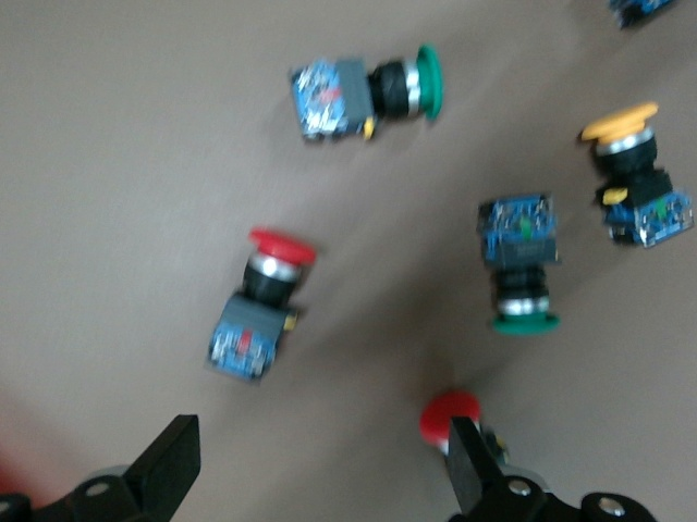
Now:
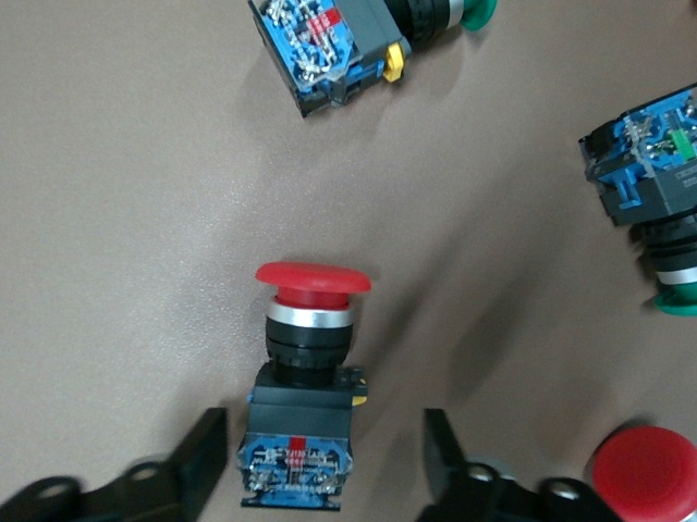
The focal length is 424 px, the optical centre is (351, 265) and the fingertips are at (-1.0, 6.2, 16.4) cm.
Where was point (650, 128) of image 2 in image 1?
[510, 214]
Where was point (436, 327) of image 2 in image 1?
[353, 297]
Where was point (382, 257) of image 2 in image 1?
[332, 243]
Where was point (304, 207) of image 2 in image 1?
[291, 197]
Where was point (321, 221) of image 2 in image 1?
[299, 209]
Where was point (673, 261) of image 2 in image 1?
[506, 300]
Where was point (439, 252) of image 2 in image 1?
[368, 250]
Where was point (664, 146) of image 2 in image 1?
[514, 228]
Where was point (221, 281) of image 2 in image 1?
[226, 230]
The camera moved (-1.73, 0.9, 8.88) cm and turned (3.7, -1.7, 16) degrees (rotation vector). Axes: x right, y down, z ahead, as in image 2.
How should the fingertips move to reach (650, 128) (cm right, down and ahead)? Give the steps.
Match in image 1: (510, 214)
Lens distortion: small
Corrected for the turn = (510, 214) rotated by (-3.7, 1.7, -16) degrees = (506, 197)
Disparity in x = 506 - 650 = -144 px
Pixels from centre = 506 - 351 = 155 px
Depth = (focal length * move right - pixels from centre * move ahead) / disparity = (424 * (-1.73) - 155 * 8.88) / (-144) = (-733.52 - 1376.4) / (-144) = -2109.92 / (-144) = 14.7 cm
Right of the camera = (x - centre x) * depth / focal length = (650 - 351) * 14.7 / 424 = 10.4 cm
Down from the camera = (y - centre y) * depth / focal length = (128 - 265) * 14.7 / 424 = -4.7 cm
From the fingertips = (right, down, depth) - fingertips = (10.4, -4.7, 14.7) - (-1.0, 6.2, 16.4) = (11.4, -10.9, -1.7) cm
Between the fingers? no
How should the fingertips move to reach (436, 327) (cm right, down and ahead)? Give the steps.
Match in image 1: (353, 297)
Lens distortion: small
Corrected for the turn = (353, 297) rotated by (-3.7, 1.7, -16) degrees = (378, 321)
Disparity in x = 378 - 436 = -58 px
Pixels from centre = 378 - 351 = 27 px
Depth = (focal length * move right - pixels from centre * move ahead) / disparity = (424 * (-1.73) - 27 * 8.88) / (-58) = (-733.52 - 239.76) / (-58) = -973.28 / (-58) = 16.8 cm
Right of the camera = (x - centre x) * depth / focal length = (436 - 351) * 16.8 / 424 = 3.4 cm
Down from the camera = (y - centre y) * depth / focal length = (327 - 265) * 16.8 / 424 = 2.5 cm
From the fingertips = (right, down, depth) - fingertips = (3.4, 2.5, 16.8) - (-1.0, 6.2, 16.4) = (4.4, -3.7, 0.4) cm
Between the fingers? no
